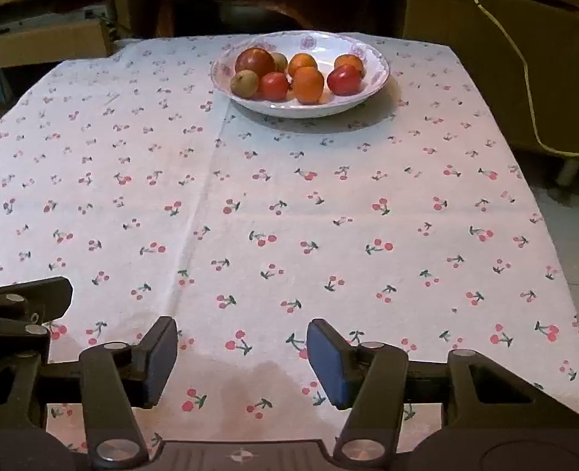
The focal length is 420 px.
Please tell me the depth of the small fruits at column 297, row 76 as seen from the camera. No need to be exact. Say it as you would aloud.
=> Thirty-eight centimetres
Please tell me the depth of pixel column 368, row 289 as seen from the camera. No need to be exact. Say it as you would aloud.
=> Twenty-six centimetres
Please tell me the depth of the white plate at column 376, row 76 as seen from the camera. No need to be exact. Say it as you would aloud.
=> Forty centimetres
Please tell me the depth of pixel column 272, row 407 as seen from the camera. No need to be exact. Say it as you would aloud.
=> Twenty-one centimetres
